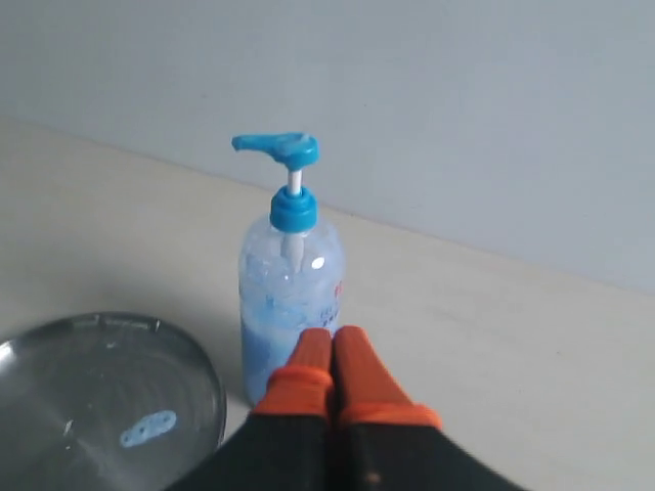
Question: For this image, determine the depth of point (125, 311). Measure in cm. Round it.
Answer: 57 cm.

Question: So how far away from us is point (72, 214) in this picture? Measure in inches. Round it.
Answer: 28 in.

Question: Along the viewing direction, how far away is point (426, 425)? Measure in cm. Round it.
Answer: 8 cm.

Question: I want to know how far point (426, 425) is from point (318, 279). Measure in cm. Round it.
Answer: 30 cm.

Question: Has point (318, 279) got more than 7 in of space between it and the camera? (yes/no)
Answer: Yes.

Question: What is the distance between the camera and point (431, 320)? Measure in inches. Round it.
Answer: 23 in.

